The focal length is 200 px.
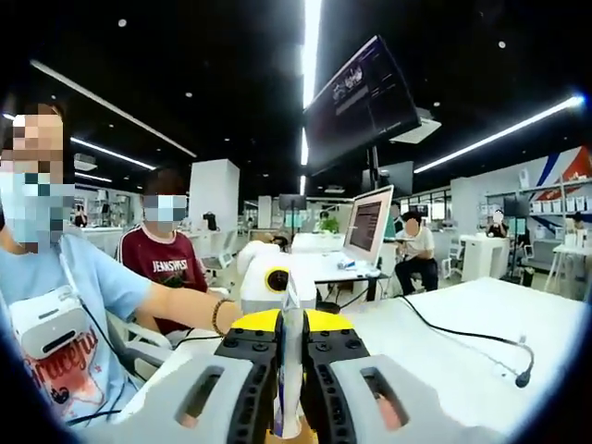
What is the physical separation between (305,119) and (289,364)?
97.9cm

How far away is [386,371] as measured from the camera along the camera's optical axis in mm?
47

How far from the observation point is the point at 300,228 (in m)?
4.493

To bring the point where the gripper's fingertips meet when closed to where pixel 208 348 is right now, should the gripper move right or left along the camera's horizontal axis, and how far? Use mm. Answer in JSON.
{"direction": "left", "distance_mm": 181}

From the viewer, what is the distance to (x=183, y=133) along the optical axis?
10.240 ft

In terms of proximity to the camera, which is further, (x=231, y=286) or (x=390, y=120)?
(x=231, y=286)

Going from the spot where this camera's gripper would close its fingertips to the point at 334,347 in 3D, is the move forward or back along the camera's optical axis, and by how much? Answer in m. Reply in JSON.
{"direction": "back", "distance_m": 0.059}

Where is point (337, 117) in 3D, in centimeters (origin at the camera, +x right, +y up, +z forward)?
(16.3, 38.7, 64.4)

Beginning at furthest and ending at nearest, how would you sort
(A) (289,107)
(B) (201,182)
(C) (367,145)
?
(B) (201,182) → (A) (289,107) → (C) (367,145)

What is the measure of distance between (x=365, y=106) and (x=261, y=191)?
522.7 cm

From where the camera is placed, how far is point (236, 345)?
6.9 centimetres

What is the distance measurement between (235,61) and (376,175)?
2.169 m

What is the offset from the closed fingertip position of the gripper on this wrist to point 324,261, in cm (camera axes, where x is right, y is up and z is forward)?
(9.5, -8.3, 53.8)

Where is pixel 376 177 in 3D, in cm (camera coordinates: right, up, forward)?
(31.4, 16.8, 67.6)

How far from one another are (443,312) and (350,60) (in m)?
0.871

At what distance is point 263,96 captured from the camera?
2385 mm

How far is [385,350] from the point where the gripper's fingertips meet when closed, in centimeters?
31.7

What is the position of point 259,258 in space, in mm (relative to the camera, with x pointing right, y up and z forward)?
(-36, -39, 205)

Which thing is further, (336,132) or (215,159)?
(215,159)

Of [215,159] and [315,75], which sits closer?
[315,75]

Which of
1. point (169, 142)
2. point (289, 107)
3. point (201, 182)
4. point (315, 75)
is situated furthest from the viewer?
point (201, 182)

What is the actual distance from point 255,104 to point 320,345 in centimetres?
314.9

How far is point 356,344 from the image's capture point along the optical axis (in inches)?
2.72

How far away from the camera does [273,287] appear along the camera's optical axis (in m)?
0.188

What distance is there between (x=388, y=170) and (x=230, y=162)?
390.2 centimetres

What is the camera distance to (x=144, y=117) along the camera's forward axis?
2.284m

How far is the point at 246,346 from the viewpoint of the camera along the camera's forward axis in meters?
0.069
